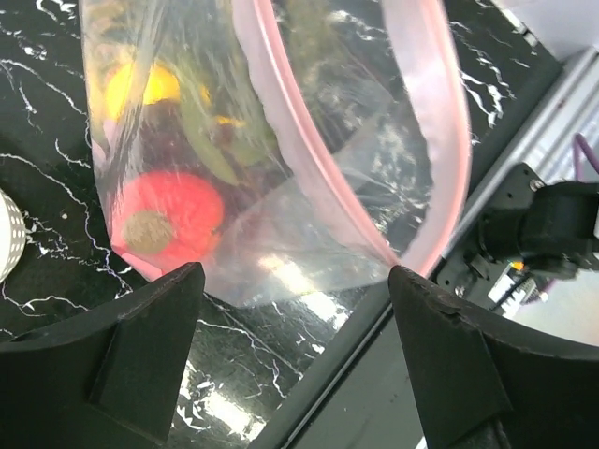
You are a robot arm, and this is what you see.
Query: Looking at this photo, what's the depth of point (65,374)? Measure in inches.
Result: The depth is 2.5 inches.
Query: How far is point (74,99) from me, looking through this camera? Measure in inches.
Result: 13.9 inches from the camera.
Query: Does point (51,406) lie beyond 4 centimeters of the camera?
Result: Yes.
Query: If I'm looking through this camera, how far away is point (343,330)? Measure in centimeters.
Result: Point (343,330) sits about 40.6 centimeters away.
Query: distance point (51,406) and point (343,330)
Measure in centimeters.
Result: About 36.7 centimeters.
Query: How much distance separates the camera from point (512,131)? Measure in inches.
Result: Roughly 18.7 inches.
